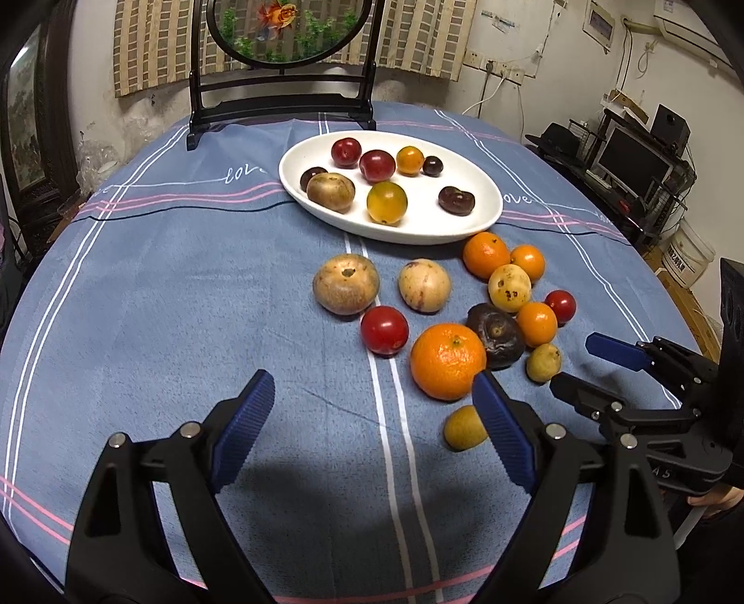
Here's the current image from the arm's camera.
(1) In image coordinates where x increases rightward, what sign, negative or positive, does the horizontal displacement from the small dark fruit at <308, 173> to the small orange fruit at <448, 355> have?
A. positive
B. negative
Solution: A.
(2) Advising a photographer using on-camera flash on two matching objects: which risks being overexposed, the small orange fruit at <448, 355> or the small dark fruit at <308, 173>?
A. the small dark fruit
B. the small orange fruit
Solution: B.
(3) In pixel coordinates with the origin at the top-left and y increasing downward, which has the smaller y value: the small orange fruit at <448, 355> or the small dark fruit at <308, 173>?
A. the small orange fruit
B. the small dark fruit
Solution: B.
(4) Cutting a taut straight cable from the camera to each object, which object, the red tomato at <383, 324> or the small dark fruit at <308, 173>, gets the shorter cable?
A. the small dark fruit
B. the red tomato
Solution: B.
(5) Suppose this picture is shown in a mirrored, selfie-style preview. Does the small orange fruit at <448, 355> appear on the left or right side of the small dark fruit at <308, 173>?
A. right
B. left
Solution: B.
